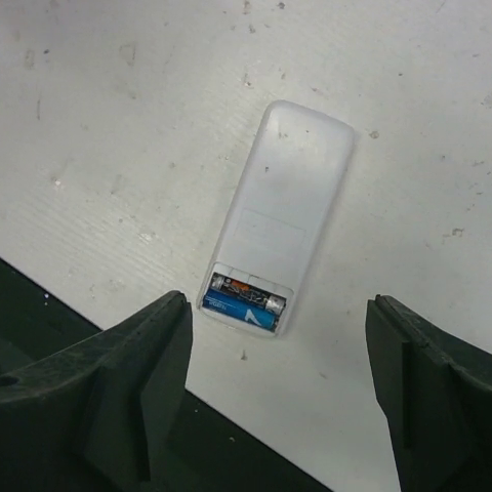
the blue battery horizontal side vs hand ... left
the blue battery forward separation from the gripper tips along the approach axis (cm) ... 5.7
